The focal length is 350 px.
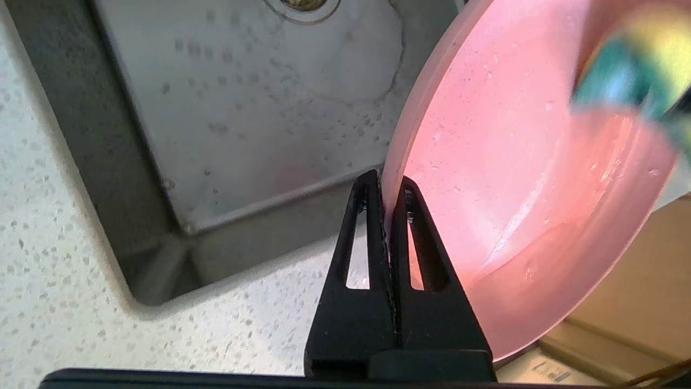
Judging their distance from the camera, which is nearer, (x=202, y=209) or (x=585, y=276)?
(x=585, y=276)

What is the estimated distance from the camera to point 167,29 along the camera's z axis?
16.38 inches

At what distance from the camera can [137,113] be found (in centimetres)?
39.5

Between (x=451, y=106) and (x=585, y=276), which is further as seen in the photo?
(x=585, y=276)

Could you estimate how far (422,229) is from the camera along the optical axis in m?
0.106

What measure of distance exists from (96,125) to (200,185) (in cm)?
15.4

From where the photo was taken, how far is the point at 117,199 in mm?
255

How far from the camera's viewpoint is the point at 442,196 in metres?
0.153

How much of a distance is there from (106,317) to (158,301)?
31mm

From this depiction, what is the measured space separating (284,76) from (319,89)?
0.163 ft

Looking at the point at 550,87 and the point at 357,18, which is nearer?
the point at 550,87

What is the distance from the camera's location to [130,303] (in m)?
0.209

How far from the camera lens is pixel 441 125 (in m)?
0.135

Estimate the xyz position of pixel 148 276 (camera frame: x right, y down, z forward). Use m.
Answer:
(-0.139, 0.055, 0.245)

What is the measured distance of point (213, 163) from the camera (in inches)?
16.74

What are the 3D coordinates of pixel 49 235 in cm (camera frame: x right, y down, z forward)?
(-16.3, 2.1, 19.2)

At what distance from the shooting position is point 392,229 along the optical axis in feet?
0.356

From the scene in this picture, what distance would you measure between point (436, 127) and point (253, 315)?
0.173 meters

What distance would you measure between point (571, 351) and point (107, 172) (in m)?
1.628

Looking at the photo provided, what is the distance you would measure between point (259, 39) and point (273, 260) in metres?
0.333

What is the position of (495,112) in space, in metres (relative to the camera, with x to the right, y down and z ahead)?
(0.064, -0.037, 0.149)

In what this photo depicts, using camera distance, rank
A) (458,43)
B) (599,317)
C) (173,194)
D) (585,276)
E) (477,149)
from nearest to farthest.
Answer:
1. (458,43)
2. (477,149)
3. (585,276)
4. (173,194)
5. (599,317)

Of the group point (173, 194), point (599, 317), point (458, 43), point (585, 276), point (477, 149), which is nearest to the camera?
point (458, 43)
